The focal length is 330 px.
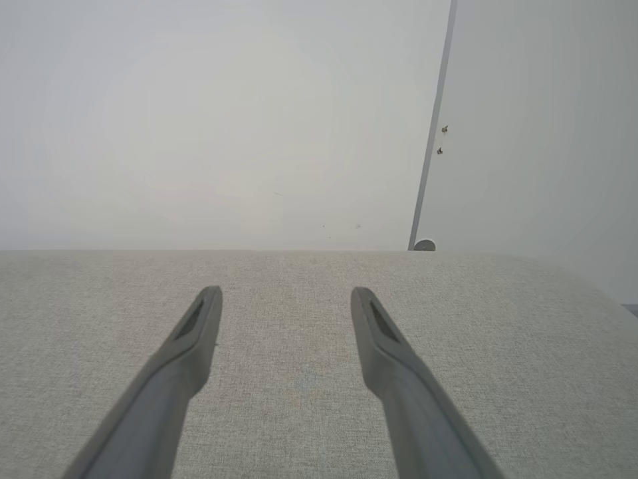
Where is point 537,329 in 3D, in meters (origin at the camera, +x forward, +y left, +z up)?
(0.311, -0.198, -0.082)

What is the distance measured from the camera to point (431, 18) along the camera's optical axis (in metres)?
0.533

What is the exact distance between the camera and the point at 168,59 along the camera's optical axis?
0.523 metres

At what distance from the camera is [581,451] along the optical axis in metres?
0.206

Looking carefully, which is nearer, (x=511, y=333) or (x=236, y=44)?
(x=511, y=333)

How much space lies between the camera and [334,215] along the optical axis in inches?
25.13

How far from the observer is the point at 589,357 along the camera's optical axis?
282mm

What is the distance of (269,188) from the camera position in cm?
61.1

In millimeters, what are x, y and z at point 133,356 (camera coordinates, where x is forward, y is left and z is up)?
(245, 150, -95)

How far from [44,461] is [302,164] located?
0.525 m

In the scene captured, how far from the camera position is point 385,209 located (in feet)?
2.099

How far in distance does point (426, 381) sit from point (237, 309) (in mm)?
255

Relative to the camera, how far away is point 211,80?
0.540 meters

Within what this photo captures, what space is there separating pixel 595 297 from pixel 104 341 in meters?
0.493

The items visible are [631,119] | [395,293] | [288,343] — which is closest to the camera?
[288,343]

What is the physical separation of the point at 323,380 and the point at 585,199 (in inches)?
28.10

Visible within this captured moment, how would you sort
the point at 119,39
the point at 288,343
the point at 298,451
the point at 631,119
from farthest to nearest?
the point at 631,119 → the point at 119,39 → the point at 288,343 → the point at 298,451

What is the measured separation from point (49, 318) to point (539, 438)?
0.410 metres

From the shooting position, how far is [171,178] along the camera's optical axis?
593 millimetres

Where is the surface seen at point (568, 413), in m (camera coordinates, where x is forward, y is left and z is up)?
(0.231, -0.173, -0.121)

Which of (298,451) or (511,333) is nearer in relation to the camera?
(298,451)

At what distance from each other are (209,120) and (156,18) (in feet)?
0.532
